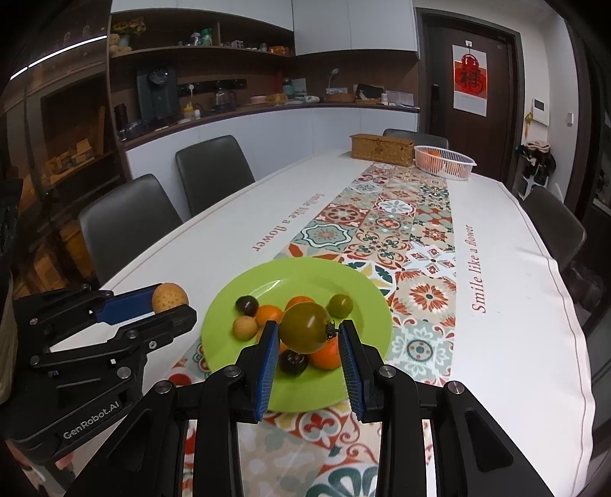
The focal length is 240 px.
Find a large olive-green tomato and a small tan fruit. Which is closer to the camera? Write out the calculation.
Large olive-green tomato: at (302, 337), depth ≈ 11.2 cm
Small tan fruit: at (244, 328), depth ≈ 24.2 cm
Compare the depths: 11.2 < 24.2
Closer to the camera: large olive-green tomato
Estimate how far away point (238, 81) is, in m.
1.38
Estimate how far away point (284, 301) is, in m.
0.30
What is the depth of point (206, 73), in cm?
112.5
